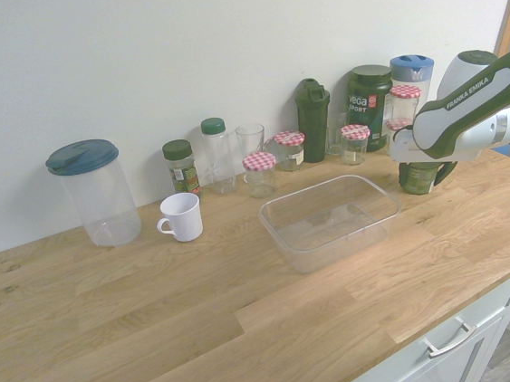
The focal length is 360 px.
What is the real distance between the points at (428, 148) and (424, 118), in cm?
5.0
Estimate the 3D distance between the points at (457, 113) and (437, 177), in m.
0.376
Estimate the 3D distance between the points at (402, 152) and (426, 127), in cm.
19.1
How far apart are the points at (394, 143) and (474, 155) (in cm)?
18.3
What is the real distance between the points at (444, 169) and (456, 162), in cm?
3.2
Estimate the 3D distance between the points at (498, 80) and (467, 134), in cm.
12.4
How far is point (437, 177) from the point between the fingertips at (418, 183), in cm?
4.4
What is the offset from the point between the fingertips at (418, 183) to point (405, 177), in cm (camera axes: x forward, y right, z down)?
-3.4, -4.6, -1.0
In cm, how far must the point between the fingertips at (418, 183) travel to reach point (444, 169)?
7.2
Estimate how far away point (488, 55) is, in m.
0.614
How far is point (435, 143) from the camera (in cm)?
59.1
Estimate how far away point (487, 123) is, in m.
0.583
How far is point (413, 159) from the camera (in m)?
0.804
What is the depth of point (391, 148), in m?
0.797
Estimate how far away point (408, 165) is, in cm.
82.9
